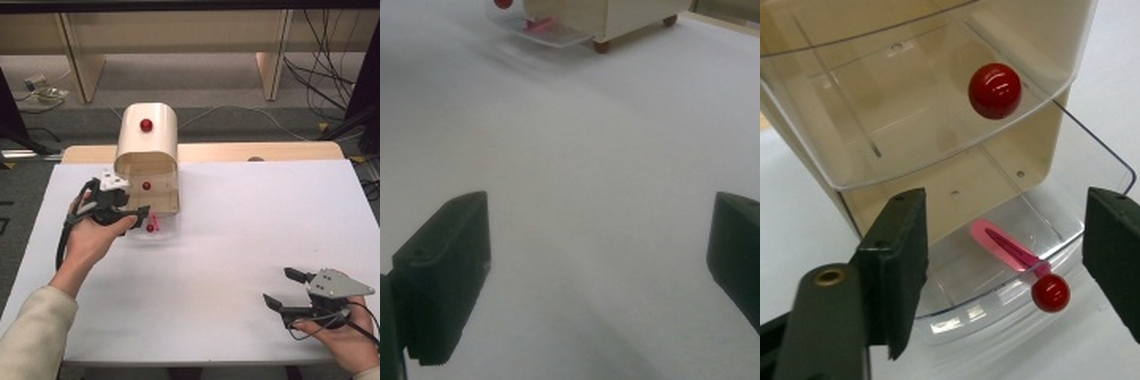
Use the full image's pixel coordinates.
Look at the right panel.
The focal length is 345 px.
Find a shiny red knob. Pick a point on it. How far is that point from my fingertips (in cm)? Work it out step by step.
Where the fingertips would meet: pixel (1008, 212), depth: about 11.4 cm
Shiny red knob: pixel (1050, 292), depth: about 15.2 cm
Forward = object depth - fingertip depth = 15.2 - 11.4 = 3.8 cm
Right of the fingertips: about 2.2 cm
Down from the fingertips: about 3.8 cm
Distance = sqrt(forward^2 + right^2 + down^2) = sqrt(3.8^2 + 2.2^2 + 3.8^2) = 5.8 cm
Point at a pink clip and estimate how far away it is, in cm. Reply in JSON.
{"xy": [1007, 246], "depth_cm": 23.1}
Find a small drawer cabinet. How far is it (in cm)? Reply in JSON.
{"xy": [1053, 149], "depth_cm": 21.6}
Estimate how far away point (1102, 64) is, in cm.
34.8
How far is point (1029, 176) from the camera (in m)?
0.241
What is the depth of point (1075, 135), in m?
0.292
